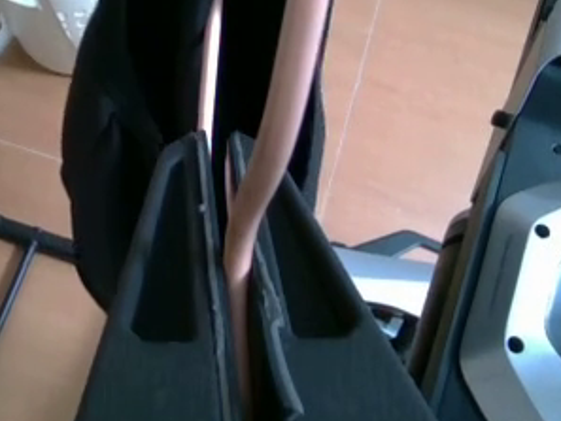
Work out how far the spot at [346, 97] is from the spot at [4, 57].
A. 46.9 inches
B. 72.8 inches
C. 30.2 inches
C
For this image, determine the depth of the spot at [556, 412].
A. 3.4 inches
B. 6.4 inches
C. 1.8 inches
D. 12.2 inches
D
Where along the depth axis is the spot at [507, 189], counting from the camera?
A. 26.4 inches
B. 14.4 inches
B
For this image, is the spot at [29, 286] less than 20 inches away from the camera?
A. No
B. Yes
A
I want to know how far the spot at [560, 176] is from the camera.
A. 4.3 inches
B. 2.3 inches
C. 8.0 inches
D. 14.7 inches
D
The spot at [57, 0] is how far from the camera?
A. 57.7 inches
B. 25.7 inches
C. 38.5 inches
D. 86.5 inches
C
